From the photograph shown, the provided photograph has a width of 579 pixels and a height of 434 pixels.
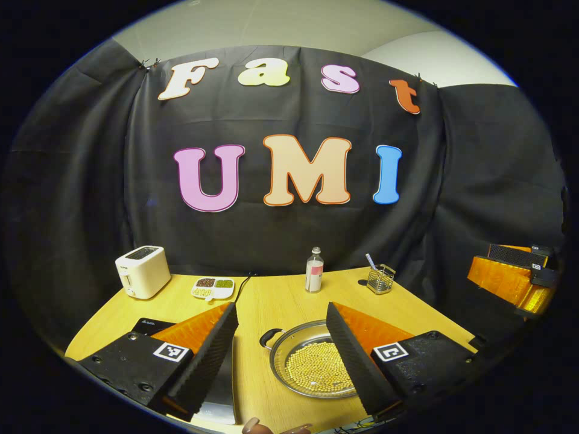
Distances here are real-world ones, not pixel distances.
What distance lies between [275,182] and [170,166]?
456 millimetres

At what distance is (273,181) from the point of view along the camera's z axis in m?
0.71

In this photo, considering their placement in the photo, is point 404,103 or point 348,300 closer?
point 348,300

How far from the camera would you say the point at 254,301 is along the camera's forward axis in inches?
22.65

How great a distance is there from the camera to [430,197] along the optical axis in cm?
78.4

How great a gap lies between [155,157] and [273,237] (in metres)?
0.66

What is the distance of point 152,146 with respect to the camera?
0.65m

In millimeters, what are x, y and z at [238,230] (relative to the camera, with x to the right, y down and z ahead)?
(-203, 61, 749)

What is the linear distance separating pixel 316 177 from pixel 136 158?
0.82 metres

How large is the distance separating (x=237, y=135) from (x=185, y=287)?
0.69m

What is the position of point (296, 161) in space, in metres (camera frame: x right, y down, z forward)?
(0.027, -0.237, 0.701)

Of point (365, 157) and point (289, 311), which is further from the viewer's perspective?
point (365, 157)

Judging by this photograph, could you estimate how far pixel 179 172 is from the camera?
2.242ft

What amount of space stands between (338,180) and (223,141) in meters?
0.48

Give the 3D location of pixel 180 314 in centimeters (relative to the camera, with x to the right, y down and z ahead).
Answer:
(-33.1, 33.7, 45.1)

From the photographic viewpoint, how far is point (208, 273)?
0.77 metres

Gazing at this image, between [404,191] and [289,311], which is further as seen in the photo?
[404,191]

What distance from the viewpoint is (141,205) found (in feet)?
2.24

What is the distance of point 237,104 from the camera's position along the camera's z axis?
65.5 centimetres

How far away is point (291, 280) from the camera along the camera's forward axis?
72.7 cm

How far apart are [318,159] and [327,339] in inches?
26.47
